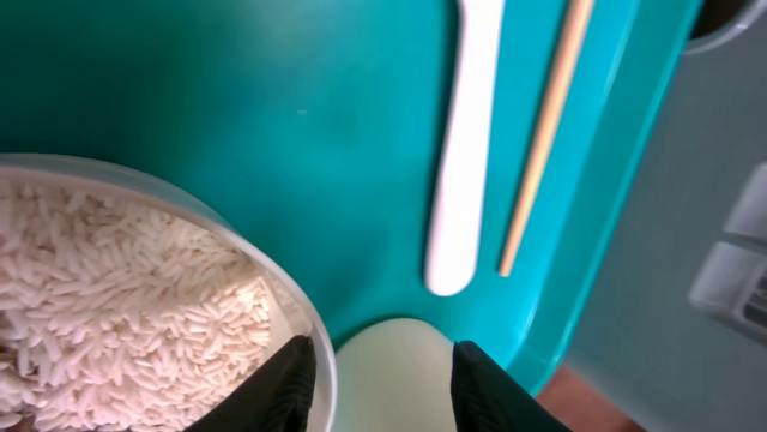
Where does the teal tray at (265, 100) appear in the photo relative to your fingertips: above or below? above
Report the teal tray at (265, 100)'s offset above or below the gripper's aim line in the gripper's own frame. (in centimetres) up: 5.4 centimeters
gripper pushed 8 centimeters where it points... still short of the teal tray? no
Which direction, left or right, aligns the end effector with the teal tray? left
